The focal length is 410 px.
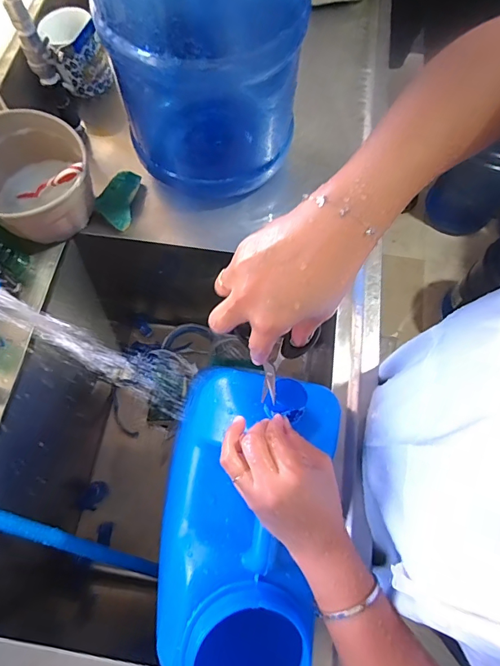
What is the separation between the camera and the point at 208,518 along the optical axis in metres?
0.434

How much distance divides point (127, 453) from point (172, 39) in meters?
0.762

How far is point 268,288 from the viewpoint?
27.9cm

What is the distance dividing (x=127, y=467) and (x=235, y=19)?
0.816 metres

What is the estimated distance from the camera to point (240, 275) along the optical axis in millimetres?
287

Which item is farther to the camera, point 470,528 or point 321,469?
point 321,469

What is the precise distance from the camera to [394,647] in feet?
0.999

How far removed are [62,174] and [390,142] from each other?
1.517ft

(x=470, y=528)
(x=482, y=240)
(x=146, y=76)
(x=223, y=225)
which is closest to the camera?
(x=470, y=528)

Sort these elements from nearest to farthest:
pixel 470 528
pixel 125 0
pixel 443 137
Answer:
pixel 470 528, pixel 443 137, pixel 125 0

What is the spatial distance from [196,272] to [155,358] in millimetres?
265

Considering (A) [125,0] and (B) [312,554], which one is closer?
(B) [312,554]

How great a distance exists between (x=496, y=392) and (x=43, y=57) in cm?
70.3

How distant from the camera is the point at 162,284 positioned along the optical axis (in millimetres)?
1030

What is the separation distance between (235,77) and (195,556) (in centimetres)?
51.6

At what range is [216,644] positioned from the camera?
477 mm

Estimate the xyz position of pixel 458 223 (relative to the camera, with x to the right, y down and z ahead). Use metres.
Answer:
(0.842, -0.441, 1.634)

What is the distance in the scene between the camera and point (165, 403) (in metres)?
0.884

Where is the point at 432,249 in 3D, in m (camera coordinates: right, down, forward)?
(0.741, -0.341, 1.645)

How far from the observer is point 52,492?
0.796 meters

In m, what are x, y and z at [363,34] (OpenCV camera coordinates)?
(0.220, -0.579, 0.782)

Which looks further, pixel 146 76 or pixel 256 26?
pixel 146 76

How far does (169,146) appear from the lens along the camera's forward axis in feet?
1.835
